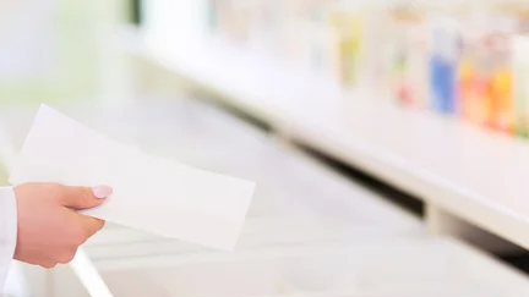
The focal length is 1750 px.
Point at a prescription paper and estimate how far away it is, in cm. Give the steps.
Position in the image: (135, 183)
Edges: (25, 142), (243, 223)
Size in pixels = sqrt((243 - 25)^2 + (223 - 142)^2) = 233 px
Physical size: about 20.0 cm
Depth = focal length * physical size / size in pixels = 1750 * 20.0 / 233 = 150.2 cm
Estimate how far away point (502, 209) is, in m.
1.655
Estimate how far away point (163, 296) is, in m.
1.793
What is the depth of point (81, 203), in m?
1.490
